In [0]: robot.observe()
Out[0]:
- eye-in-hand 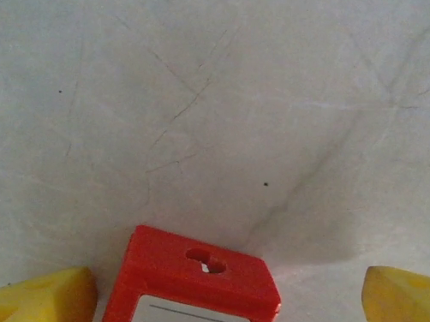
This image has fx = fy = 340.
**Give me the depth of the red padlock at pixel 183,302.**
The z-distance from the camera to the red padlock at pixel 183,302 is 0.075 metres.

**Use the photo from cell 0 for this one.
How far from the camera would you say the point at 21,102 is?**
The distance from the camera to the point at 21,102 comes out to 0.082 metres.

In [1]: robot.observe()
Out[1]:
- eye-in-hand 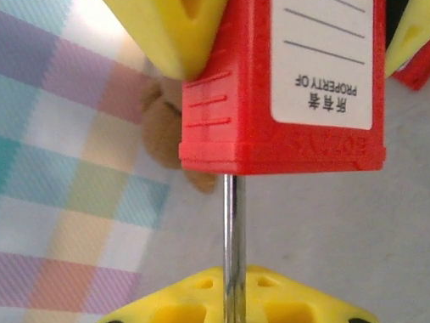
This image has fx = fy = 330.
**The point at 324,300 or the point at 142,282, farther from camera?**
Seen from the camera, of the point at 324,300 and the point at 142,282 the further one is the point at 142,282.

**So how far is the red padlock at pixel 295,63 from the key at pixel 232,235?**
Taking depth into account, the red padlock at pixel 295,63 and the key at pixel 232,235 are 0.030 metres apart.

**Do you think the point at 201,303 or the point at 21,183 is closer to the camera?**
Looking at the point at 201,303 and the point at 21,183, the camera sits closer to the point at 201,303.

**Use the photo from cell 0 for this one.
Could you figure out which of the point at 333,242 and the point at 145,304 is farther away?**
Checking the point at 333,242 against the point at 145,304, the farther from the camera turns out to be the point at 333,242.

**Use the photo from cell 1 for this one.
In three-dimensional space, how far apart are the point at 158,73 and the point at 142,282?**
The Euclidean distance from the point at 158,73 to the point at 142,282 measures 0.374 metres.

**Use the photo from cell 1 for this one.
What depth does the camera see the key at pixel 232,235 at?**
The key at pixel 232,235 appears at a camera distance of 0.054 metres.

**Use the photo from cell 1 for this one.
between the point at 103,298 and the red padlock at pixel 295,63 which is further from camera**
Between the point at 103,298 and the red padlock at pixel 295,63, the object deeper in the scene is the point at 103,298.

